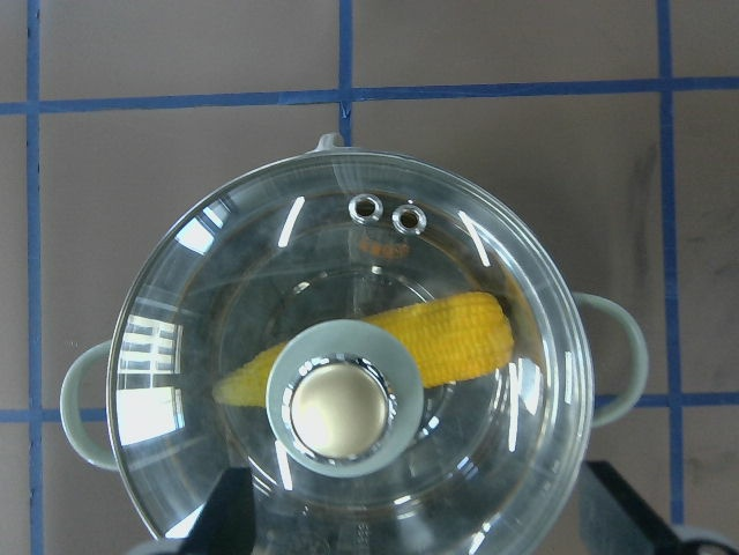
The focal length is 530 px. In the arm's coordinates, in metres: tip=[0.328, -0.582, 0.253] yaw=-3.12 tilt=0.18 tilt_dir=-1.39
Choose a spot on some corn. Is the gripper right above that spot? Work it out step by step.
Corn: pixel (457, 338)
Going straight down, the gripper lands at: (406, 429)
Offset right in the image ≈ 0.032 m
Offset up in the image ≈ 0.035 m
Image right, in the arm's axes = (cos(yaw), sin(yaw)) = (cos(-3.12), sin(-3.12)) = (-1.000, -0.022)
Image up, in the arm's axes = (-sin(yaw), cos(yaw)) = (0.022, -1.000)
Move = offset right × image right + offset up × image up = 0.032 × (-1.000, -0.022) + 0.035 × (0.022, -1.000) = (-0.031, -0.036) m
Target = tip + move = (0.328, -0.582) + (-0.031, -0.036) = (0.297, -0.618) m
Length of the move = √((-0.031)² + (-0.036)²) = 0.048 m
Lined up (within 0.02 m)? 0.048 ≥ 0.02, so no
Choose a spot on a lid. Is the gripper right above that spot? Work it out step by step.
Lid: pixel (350, 326)
Going straight down, the gripper lands at: (406, 429)
Offset right in the image ≈ -0.023 m
Offset up in the image ≈ 0.044 m
Image right, in the arm's axes = (cos(yaw), sin(yaw)) = (cos(-3.12), sin(-3.12)) = (-1.000, -0.022)
Image up, in the arm's axes = (-sin(yaw), cos(yaw)) = (0.022, -1.000)
Move = offset right × image right + offset up × image up = -0.023 × (-1.000, -0.022) + 0.044 × (0.022, -1.000) = (0.024, -0.043) m
Target = tip + move = (0.328, -0.582) + (0.024, -0.043) = (0.352, -0.625) m
Length of the move = √(0.024² + (-0.043)²) = 0.049 m
Lined up (within 0.02 m)? 0.049 ≥ 0.02, so no
